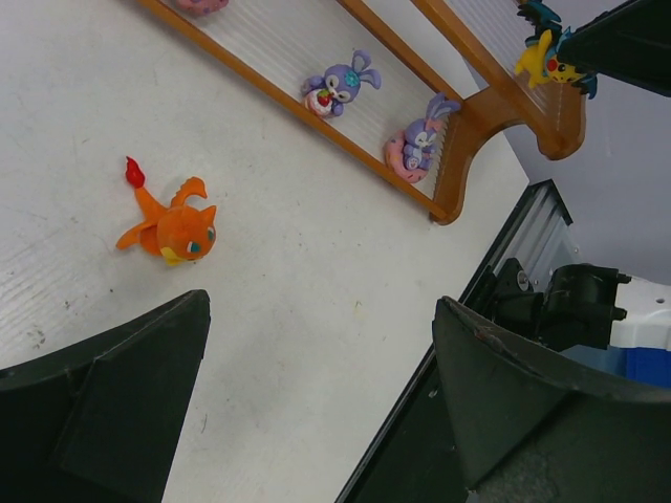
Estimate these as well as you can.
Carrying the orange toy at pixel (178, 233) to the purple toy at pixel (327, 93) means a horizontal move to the right in the frame.
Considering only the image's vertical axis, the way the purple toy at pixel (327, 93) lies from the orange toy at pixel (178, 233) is up.
